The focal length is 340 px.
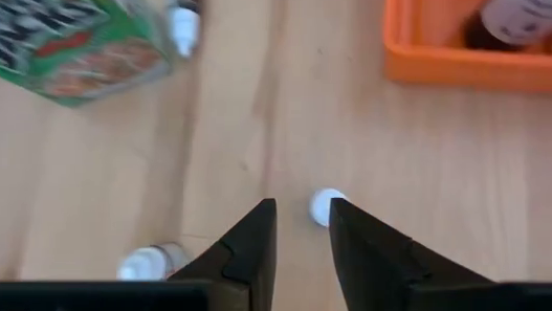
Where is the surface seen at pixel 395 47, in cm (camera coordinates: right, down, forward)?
(4.9, -4.5, 14.1)

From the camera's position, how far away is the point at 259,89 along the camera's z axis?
0.203 meters

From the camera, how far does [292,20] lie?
0.686ft

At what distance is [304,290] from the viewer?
18.4cm

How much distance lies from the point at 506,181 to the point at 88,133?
243 mm

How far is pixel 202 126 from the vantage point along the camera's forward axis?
7.94 inches

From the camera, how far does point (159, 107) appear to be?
205 mm

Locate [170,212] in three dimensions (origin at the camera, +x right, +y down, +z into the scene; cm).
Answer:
(-6.1, 3.3, 19.5)

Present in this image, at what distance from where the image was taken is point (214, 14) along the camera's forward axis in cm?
21.3

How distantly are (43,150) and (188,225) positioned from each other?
0.104 meters

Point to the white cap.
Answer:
(327, 206)

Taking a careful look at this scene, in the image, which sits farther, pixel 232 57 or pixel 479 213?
pixel 232 57

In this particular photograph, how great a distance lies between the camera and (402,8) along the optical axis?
0.672ft

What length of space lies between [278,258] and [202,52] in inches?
5.15

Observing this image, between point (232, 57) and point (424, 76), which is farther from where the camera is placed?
point (232, 57)

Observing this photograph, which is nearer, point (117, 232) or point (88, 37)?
point (88, 37)

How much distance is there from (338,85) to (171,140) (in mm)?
105

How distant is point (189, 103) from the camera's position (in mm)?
205
